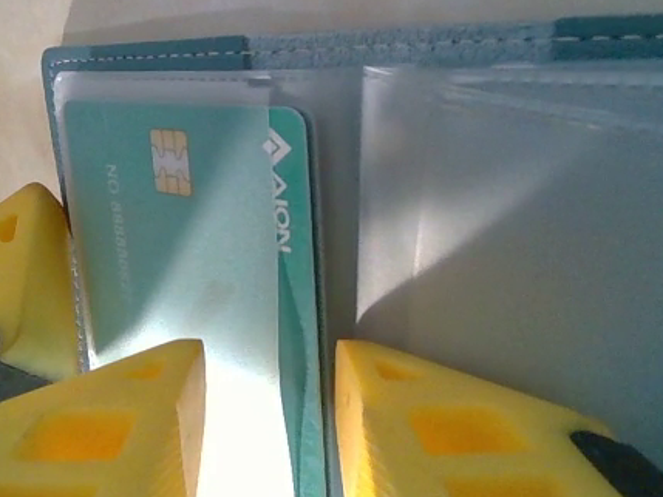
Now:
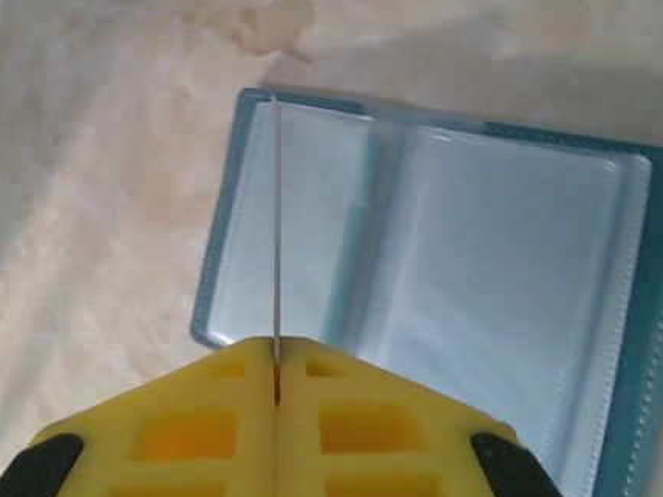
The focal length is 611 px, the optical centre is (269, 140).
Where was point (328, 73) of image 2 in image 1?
out of view
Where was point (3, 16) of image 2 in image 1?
out of view
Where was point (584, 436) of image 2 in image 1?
out of view
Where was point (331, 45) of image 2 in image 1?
out of view
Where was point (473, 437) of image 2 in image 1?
on the gripper
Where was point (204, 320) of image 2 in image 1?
hidden
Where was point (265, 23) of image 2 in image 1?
out of view
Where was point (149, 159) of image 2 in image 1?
out of view
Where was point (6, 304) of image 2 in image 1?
out of view
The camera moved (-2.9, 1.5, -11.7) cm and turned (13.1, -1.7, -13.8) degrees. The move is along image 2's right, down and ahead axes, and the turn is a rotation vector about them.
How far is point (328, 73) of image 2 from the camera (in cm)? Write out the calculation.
Same point in image 1: out of view, so can't triangulate
Depth by eye ≈ 22.8 cm
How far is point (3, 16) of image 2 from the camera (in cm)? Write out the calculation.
Same point in image 1: out of view, so can't triangulate
Depth by eye ≈ 39.5 cm
